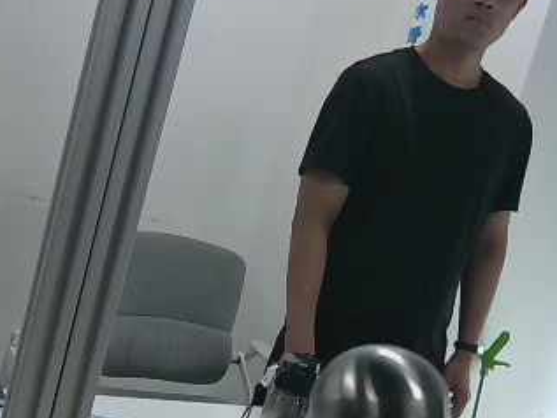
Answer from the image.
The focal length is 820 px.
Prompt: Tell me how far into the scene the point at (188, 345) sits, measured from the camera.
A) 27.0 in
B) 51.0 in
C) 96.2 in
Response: C

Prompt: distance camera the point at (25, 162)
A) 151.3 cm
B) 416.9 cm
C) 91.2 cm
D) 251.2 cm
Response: D

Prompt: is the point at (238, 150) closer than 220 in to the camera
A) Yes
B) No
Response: A

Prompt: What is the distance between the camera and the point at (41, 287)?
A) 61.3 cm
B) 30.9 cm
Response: A

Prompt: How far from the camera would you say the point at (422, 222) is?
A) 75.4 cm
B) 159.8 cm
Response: B

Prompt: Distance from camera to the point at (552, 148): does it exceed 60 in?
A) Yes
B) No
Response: A

